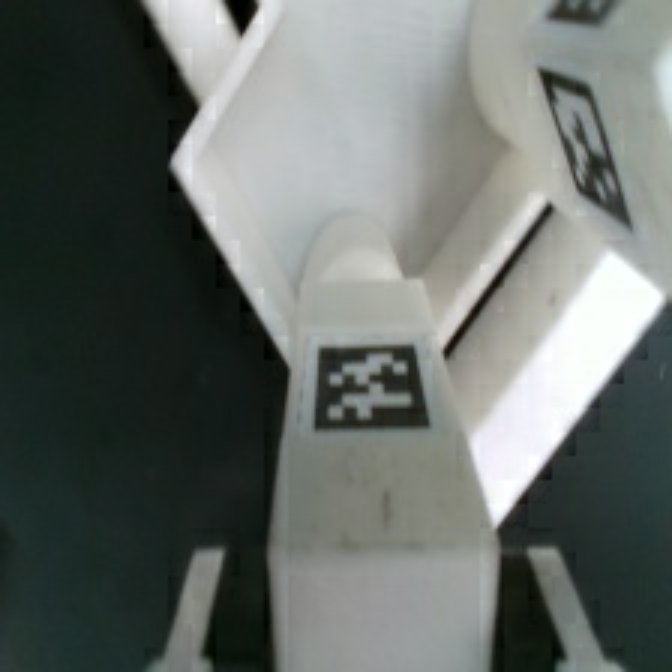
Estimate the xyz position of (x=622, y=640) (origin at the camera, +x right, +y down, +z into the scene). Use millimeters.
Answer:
(122, 76, 206)

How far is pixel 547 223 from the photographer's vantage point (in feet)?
0.50

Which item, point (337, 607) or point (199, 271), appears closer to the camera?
point (337, 607)

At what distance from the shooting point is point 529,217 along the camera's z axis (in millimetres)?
135

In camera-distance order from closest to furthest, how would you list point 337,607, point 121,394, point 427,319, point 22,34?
point 337,607, point 427,319, point 22,34, point 121,394

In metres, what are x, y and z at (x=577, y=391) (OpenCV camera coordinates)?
(0.073, 0.011, 0.147)

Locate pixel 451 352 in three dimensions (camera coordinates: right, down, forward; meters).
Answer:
(0.039, 0.004, 0.165)

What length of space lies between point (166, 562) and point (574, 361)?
0.478ft

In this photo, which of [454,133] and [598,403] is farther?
[598,403]

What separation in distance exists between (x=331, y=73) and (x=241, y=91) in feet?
0.09

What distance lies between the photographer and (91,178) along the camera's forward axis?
14.6 cm

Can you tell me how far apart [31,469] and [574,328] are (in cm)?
18.0

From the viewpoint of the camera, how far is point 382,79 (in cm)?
14.9

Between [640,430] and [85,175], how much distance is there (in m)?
0.20

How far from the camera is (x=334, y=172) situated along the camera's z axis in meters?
0.15

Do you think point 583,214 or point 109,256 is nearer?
point 583,214

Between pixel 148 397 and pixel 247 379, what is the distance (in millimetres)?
33

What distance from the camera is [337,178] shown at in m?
0.15

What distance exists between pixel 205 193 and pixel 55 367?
7.1 cm

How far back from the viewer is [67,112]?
0.14 metres

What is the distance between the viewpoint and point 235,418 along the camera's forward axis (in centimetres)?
16.7

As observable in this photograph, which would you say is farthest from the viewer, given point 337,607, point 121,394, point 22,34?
point 121,394

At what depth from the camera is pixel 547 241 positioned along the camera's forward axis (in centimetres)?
14.8
